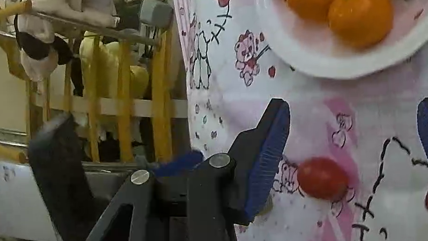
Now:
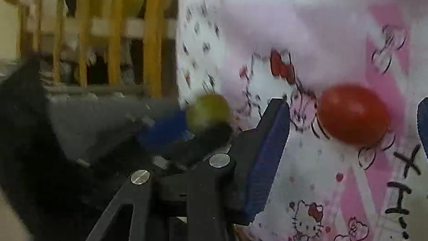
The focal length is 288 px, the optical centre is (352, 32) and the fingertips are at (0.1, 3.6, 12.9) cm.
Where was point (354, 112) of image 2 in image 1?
[321, 177]
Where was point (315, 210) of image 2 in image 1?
out of view
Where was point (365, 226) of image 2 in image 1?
out of view
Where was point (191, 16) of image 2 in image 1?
[199, 110]
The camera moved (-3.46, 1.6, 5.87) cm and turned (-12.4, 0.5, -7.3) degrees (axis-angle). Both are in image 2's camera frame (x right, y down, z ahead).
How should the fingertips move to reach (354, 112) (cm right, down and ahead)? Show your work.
In image 1: (321, 177)
Lens distortion: too large to triangulate
Depth by eye: about 13.8 cm
Right of the camera = (x - centre x) * depth / focal length = (354 - 352) * 13.8 / 288 = 0.1 cm
Down from the camera = (y - centre y) * depth / focal length = (112 - 32) * 13.8 / 288 = 3.8 cm
From the fingertips = (right, down, depth) - fingertips = (0.1, 3.8, 13.8) - (0.1, 3.6, 12.9) = (0.0, 0.2, 0.9) cm
Is that point where the fingertips would close? maybe
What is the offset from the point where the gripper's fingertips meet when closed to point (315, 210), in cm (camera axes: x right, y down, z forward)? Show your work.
In image 1: out of view, so can't triangulate
Depth by eye: about 14.8 cm
Right of the camera: about -2.2 cm
Down from the camera: about 10.7 cm
From the fingertips = (right, down, depth) - fingertips = (-2.2, 10.7, 14.8) - (0.1, 3.6, 12.9) = (-2.3, 7.1, 1.9) cm
Is that point where the fingertips would close? no
